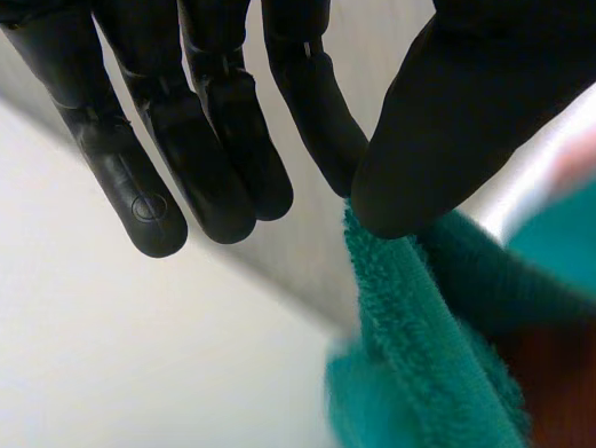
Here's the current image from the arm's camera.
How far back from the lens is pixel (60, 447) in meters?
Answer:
0.337m.
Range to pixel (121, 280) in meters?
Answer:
0.439m.
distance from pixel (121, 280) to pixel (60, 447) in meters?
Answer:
0.159m.
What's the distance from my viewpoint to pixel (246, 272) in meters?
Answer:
0.551m.
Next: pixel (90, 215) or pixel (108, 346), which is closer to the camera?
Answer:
Pixel (108, 346).
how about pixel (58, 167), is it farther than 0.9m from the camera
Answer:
No.
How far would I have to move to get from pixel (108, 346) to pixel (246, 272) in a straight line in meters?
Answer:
0.196m.
